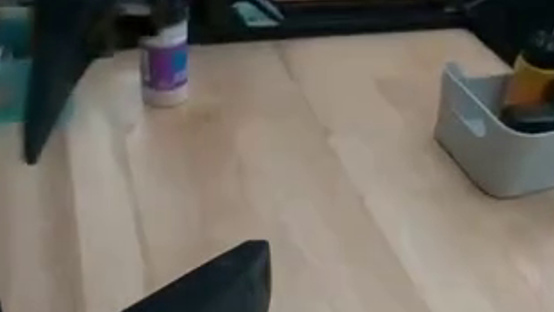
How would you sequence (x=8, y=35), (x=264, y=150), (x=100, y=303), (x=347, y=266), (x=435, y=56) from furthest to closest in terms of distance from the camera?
(x=435, y=56), (x=8, y=35), (x=264, y=150), (x=347, y=266), (x=100, y=303)

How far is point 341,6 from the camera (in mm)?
823

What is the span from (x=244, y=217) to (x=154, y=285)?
0.096 metres

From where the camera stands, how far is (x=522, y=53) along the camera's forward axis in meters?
0.577

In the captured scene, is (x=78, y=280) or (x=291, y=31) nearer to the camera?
(x=78, y=280)

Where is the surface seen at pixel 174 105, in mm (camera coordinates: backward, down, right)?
(-630, -52, -102)

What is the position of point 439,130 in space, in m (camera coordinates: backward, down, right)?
(-0.598, -0.027, 0.171)

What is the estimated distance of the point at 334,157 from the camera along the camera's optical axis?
0.578 meters

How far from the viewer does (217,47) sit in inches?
28.90

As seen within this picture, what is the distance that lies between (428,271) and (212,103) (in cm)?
29.9

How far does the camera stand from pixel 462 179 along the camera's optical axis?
0.559 metres

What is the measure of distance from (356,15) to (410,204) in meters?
0.367

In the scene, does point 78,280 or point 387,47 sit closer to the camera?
point 78,280

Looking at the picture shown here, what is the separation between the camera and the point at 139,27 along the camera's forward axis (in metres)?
0.337

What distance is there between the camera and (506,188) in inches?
20.76

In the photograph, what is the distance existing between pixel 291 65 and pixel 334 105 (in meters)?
0.094

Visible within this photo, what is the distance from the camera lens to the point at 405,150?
592mm

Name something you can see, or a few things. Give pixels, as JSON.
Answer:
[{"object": "small purple-labelled jar", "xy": [165, 40]}]
